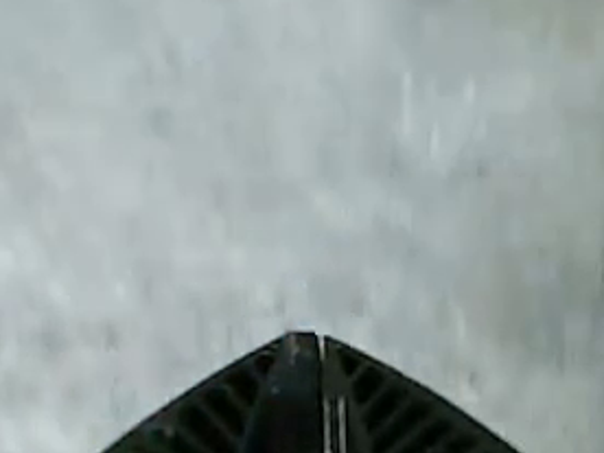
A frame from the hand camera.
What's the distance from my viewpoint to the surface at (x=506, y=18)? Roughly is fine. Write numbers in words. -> Fifteen centimetres
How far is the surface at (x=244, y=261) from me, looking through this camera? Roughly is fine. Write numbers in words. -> Eighteen centimetres
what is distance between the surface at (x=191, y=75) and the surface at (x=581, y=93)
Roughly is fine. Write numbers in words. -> Six centimetres
